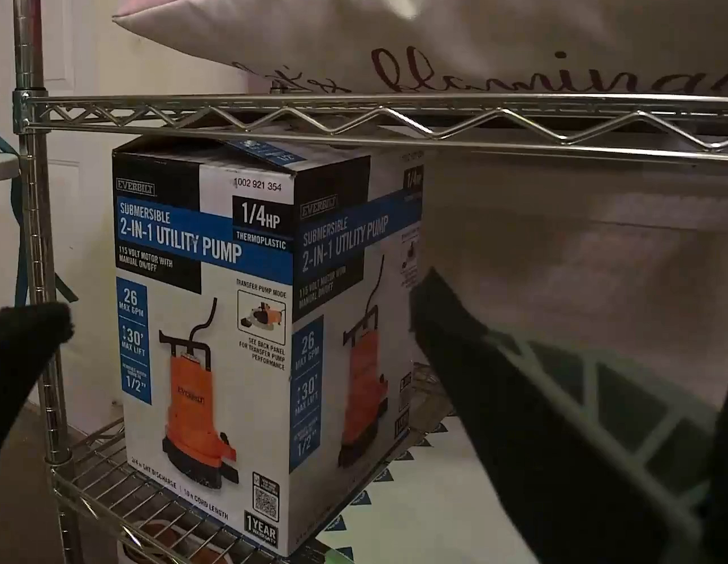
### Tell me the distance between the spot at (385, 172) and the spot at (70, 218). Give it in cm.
110 cm

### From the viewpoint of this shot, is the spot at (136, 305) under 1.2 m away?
yes

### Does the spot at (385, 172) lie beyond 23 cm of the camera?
yes

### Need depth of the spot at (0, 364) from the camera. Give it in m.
0.09 m

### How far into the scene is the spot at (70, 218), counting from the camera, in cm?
129 cm

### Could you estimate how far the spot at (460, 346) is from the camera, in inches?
4 in

